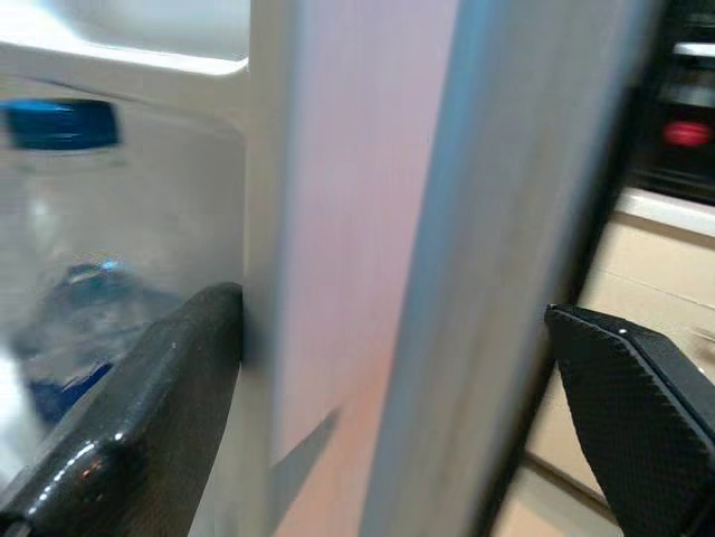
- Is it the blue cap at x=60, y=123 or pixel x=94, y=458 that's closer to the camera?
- Pixel x=94, y=458 is nearer the lens.
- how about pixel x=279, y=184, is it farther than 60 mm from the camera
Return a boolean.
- True
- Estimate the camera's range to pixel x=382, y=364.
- Its depth is about 14.1 cm.
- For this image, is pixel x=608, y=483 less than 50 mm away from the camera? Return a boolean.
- False
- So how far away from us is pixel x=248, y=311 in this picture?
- I'd estimate 9.1 cm.
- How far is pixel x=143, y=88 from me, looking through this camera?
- The depth is 10.6 cm.
